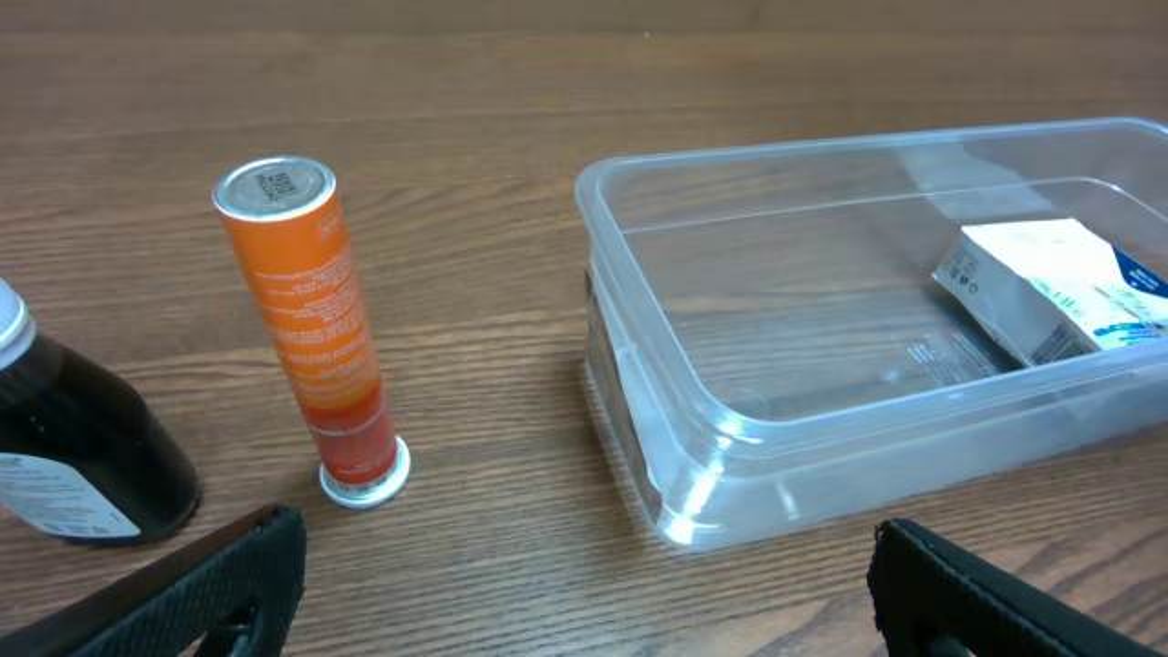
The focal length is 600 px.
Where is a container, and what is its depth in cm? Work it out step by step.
Position in the image: (809, 393)
Edge pixels: (866, 138), (898, 496)
Size in pixels = sqrt((898 - 866)^2 + (496 - 138)^2) = 359 px
Physical size ≈ 16.0 cm
Distance = focal length * physical size / size in pixels = 600 * 16.0 / 359 = 26.7 cm
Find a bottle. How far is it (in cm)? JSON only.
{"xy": [99, 482], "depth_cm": 17.9}
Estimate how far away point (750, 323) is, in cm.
31.7
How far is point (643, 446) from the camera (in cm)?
20.4
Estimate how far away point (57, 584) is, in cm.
20.0
